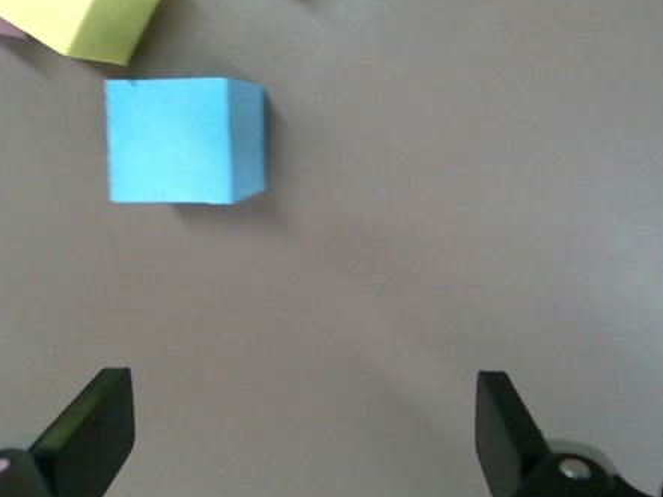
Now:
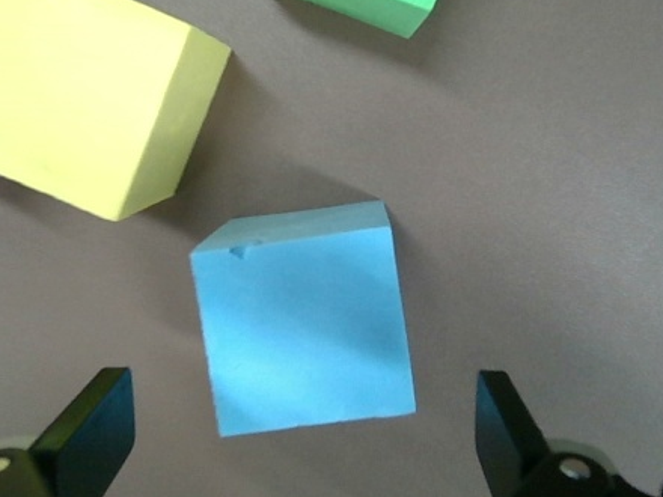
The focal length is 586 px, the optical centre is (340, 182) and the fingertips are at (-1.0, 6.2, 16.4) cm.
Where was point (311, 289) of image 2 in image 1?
[174, 112]
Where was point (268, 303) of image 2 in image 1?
[148, 118]
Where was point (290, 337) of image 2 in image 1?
[158, 141]
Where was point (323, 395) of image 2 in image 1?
[174, 181]
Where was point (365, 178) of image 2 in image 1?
[254, 69]
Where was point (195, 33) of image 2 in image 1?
out of view
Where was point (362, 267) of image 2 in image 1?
[206, 101]
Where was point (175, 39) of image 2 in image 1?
out of view
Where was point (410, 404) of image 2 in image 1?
[228, 196]
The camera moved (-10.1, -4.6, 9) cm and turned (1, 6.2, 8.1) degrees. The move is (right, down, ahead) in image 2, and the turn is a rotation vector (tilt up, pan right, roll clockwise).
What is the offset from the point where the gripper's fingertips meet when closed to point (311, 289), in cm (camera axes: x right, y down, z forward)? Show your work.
Match in image 1: (174, 112)
Lens distortion: small
With the camera's turn undone = (174, 112) rotated by (-1, -6.2, -8.1) degrees = (96, 149)
Disparity in x = 96 − 311 = -215 px
Pixels from centre = 96 − 340 = -244 px
Depth = (focal length × move right − pixels from centre × move ahead) / disparity = (586 × (-10.1) − (-244) × 9) / (-215) = (-5918.6 − (-2196)) / (-215) = -3722.6 / (-215) = 17.3 cm
Right of the camera = (x − centre x) × depth / focal length = (311 − 340) × 17.3 / 586 = -0.9 cm
Down from the camera = (y − centre y) × depth / focal length = (289 − 182) × 17.3 / 586 = 3.2 cm
From the fingertips = (right, down, depth) − fingertips = (-0.9, 3.2, 17.3) − (-1.0, 6.2, 16.4) = (0.1, -3.0, 0.9) cm
Between the fingers? no
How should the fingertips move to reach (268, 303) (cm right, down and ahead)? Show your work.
Match in image 1: (148, 118)
Lens distortion: small
With the camera's turn undone = (148, 118) rotated by (-1, -6.2, -8.1) degrees = (69, 159)
Disparity in x = 69 − 268 = -199 px
Pixels from centre = 69 − 340 = -271 px
Depth = (focal length × move right − pixels from centre × move ahead) / disparity = (586 × (-10.1) − (-271) × 9) / (-199) = (-5918.6 − (-2439)) / (-199) = -3479.6 / (-199) = 17.5 cm
Right of the camera = (x − centre x) × depth / focal length = (268 − 340) × 17.5 / 586 = -2.2 cm
Down from the camera = (y − centre y) × depth / focal length = (303 − 182) × 17.5 / 586 = 3.6 cm
From the fingertips = (right, down, depth) − fingertips = (-2.2, 3.6, 17.5) − (-1.0, 6.2, 16.4) = (-1.2, -2.6, 1.1) cm
Between the fingers? no
